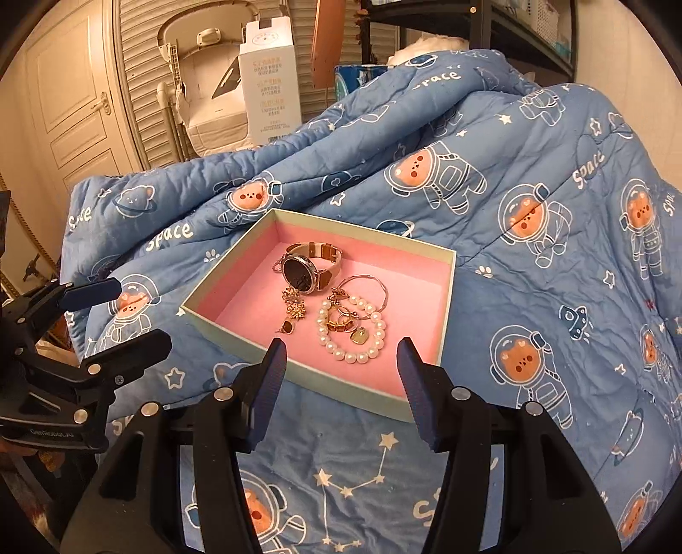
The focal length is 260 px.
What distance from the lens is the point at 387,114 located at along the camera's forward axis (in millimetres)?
270

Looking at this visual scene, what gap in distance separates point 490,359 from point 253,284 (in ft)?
0.807

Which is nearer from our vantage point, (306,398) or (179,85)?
(306,398)

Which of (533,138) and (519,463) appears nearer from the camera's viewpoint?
(519,463)

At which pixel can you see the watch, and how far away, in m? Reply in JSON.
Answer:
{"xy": [307, 268], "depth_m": 0.234}

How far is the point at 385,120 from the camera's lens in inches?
10.69

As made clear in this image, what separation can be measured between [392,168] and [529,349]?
247 mm

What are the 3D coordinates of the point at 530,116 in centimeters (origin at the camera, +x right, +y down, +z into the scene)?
(21.2, -17.6, 19.3)

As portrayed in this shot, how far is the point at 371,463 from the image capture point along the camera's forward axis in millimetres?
150

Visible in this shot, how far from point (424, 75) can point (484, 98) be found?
0.097 m

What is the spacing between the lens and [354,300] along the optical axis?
247mm

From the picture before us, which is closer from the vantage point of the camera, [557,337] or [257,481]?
[257,481]

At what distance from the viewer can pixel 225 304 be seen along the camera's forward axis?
244mm

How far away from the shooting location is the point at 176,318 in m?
0.225

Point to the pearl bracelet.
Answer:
(353, 329)

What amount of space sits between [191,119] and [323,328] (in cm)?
118.4

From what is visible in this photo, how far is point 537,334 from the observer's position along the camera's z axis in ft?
0.683

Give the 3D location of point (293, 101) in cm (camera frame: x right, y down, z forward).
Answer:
(-9.7, -36.1, 45.2)

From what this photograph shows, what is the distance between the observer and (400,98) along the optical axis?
0.277m
